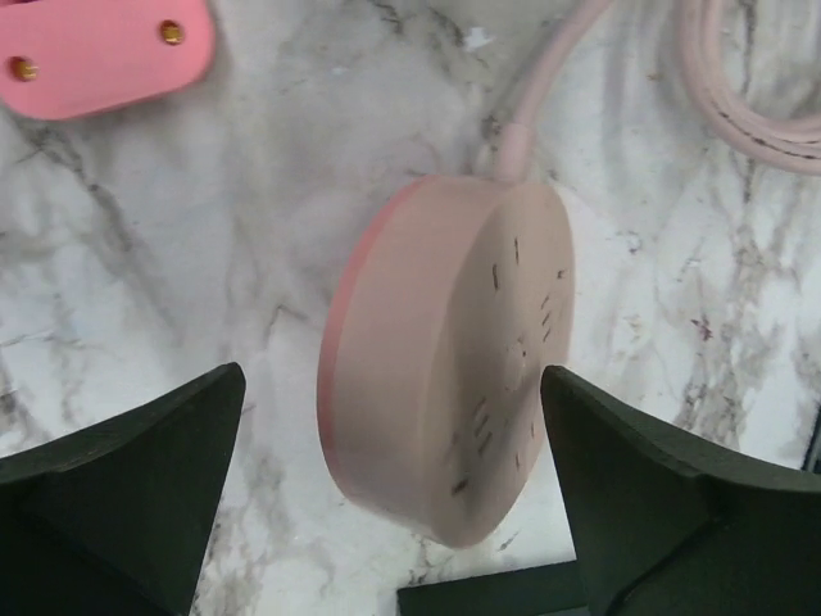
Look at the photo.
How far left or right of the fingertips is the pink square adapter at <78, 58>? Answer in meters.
0.076 m left, approximately.
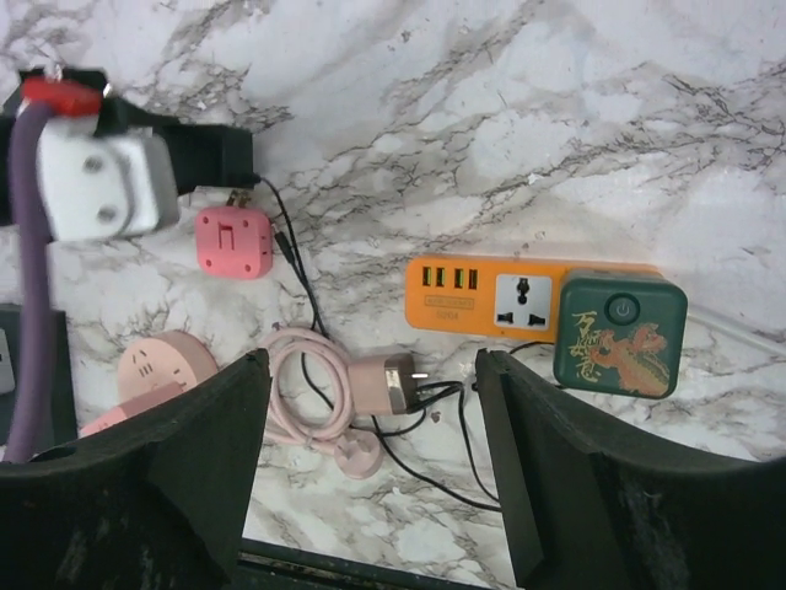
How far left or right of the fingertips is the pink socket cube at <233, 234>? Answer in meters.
0.124 m left, approximately.
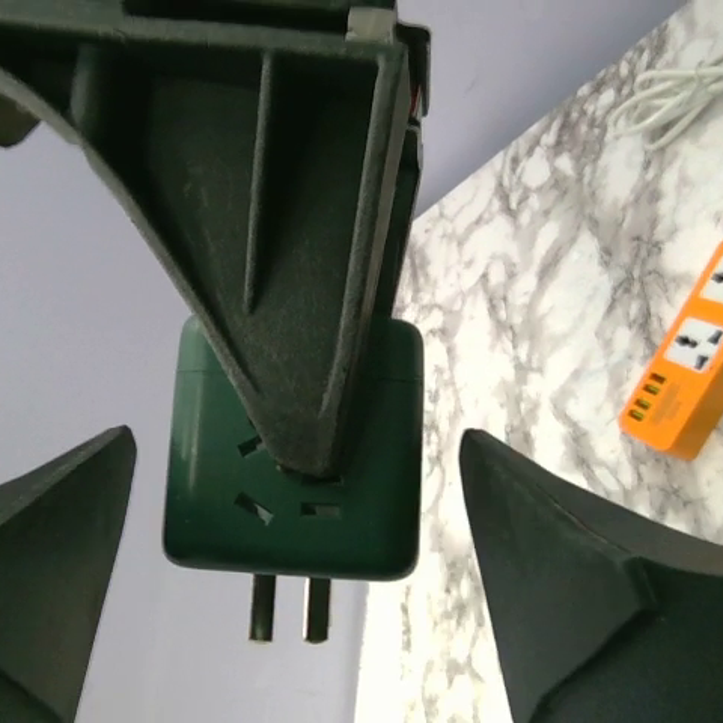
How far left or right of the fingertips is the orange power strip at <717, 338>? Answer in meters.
0.279 m right, approximately.
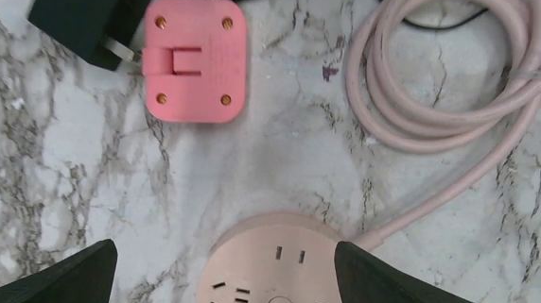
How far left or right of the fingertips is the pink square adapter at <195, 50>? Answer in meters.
0.018 m left, approximately.
